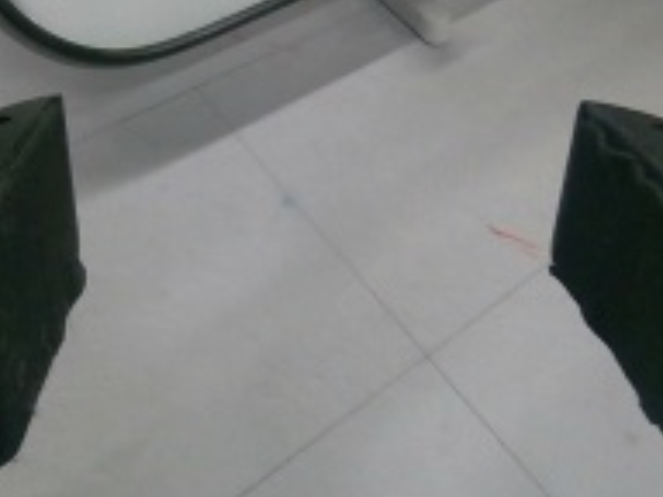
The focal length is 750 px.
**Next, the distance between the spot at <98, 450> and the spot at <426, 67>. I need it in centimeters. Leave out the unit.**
13.8

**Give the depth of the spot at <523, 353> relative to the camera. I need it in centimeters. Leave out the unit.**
17.5

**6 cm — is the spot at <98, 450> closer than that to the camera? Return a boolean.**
false

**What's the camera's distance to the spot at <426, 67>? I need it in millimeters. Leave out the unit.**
217

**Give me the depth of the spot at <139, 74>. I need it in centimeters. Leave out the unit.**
19.6

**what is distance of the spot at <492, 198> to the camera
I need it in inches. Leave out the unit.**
7.8

